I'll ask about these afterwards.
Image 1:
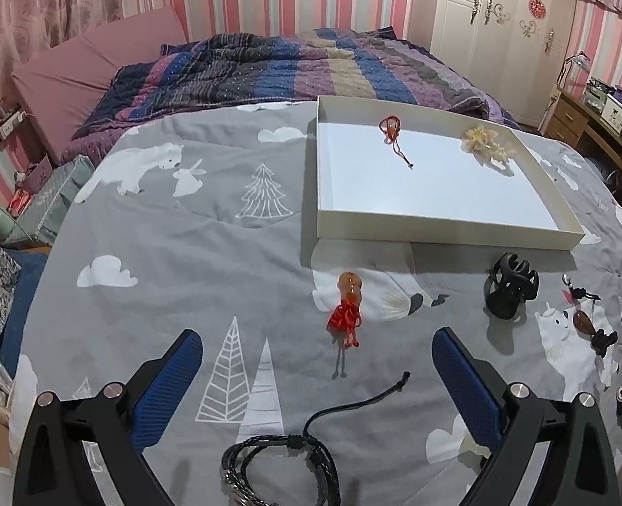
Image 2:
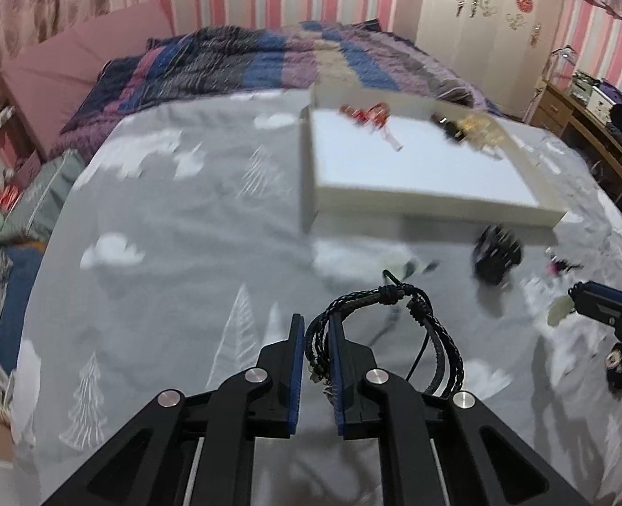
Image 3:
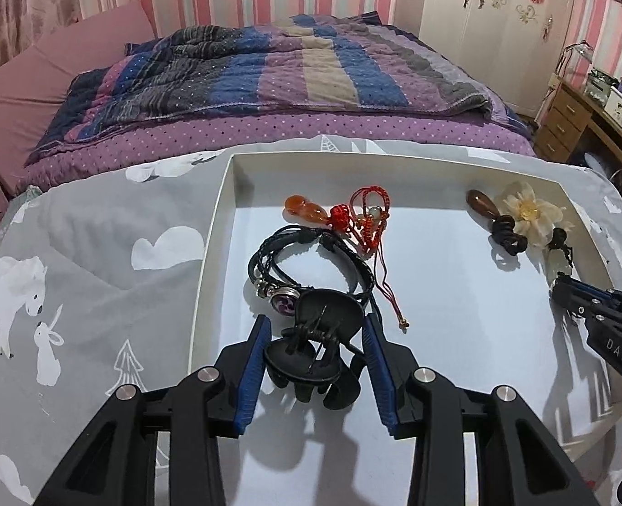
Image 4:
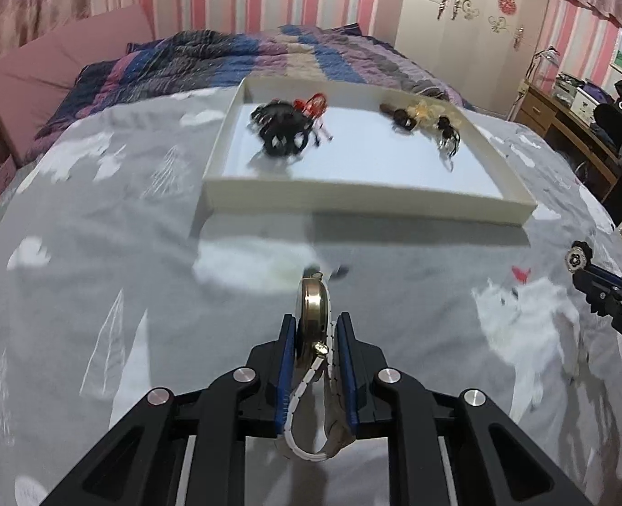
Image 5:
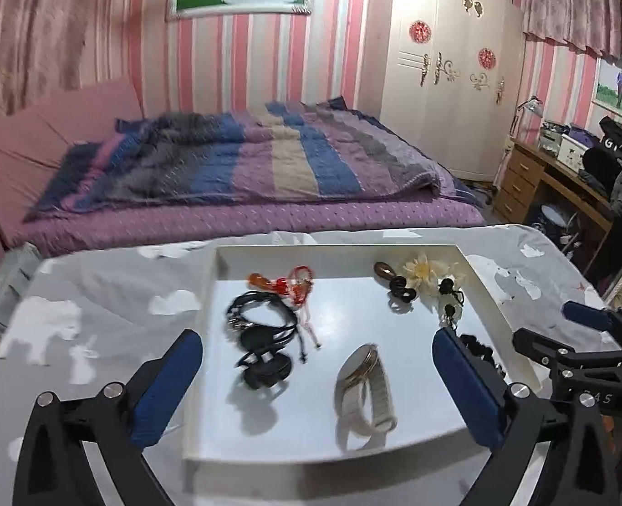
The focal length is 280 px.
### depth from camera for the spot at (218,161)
1191 mm.

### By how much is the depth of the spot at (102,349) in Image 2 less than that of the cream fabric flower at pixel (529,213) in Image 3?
27 mm.

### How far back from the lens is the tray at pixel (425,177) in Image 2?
300 mm.

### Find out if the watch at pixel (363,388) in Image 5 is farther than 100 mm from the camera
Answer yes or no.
Yes.

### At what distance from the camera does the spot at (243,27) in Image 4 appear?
1983 mm.

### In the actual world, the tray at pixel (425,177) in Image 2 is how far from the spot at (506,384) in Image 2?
236 mm.

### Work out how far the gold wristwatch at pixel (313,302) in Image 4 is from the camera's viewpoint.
109 mm.

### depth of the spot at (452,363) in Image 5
88 mm.

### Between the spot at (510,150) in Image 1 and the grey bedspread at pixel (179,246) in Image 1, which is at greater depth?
The spot at (510,150) in Image 1.

